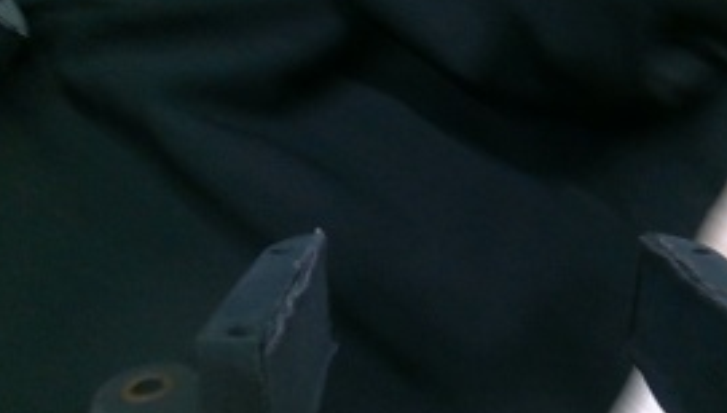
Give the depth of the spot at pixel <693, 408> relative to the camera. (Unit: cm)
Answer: About 7.3 cm.
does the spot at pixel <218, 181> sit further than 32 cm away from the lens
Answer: Nope.
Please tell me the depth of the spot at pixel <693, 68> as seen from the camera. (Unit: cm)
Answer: About 15.4 cm.
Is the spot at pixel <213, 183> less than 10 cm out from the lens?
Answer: Nope.
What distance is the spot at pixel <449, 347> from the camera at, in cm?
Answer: About 12.2 cm.
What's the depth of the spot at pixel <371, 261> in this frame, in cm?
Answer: About 13.8 cm.
